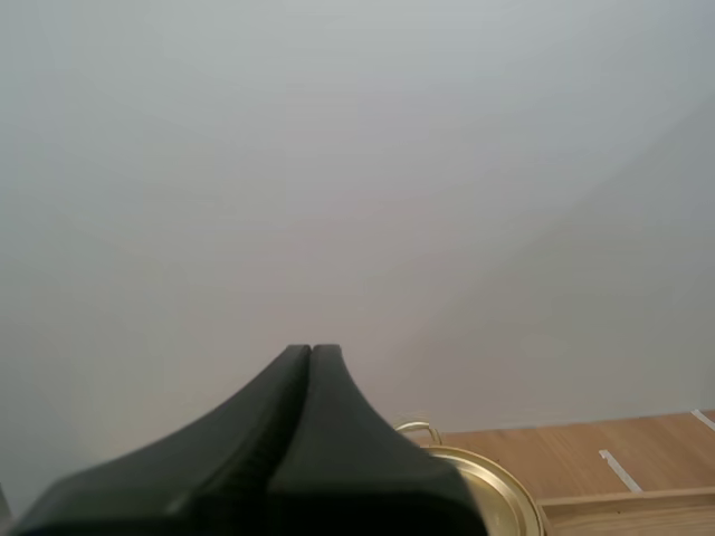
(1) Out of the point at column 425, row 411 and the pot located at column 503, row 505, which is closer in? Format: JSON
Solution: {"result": "pot located at column 503, row 505"}
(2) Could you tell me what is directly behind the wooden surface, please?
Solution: A plain, pale wall
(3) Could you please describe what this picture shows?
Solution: A dark gripper is in the foreground before a plain pale wall, with a round gold-coloured metal object with a handle and a wooden surface at the lower right.
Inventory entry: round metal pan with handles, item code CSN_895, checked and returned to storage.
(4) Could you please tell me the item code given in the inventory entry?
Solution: The item code is CSN_895.
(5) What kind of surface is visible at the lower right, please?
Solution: A brown wooden surface
